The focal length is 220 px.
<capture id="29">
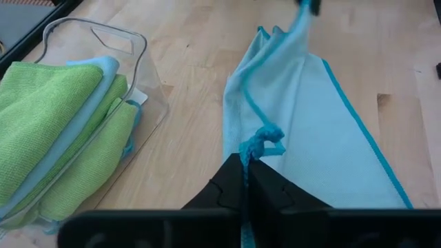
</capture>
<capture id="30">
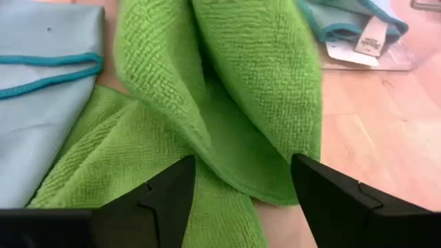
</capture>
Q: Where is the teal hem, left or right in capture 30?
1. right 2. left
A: 2. left
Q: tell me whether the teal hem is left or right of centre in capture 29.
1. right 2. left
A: 1. right
